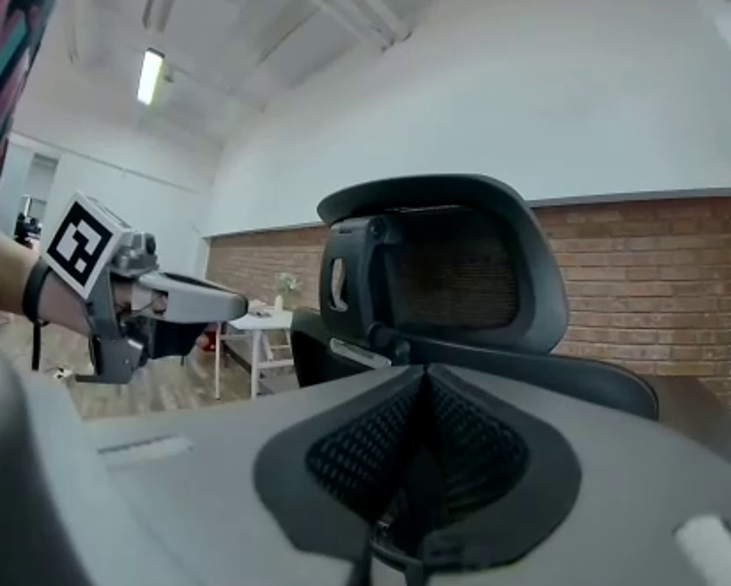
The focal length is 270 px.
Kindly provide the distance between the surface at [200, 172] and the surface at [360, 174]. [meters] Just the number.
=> 3.476
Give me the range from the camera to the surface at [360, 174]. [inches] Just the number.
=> 57.9
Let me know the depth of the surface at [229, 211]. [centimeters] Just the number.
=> 302.4
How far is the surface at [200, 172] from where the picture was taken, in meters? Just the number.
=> 3.645
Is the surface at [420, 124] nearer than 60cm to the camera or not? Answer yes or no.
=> No
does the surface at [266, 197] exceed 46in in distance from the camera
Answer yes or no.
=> Yes
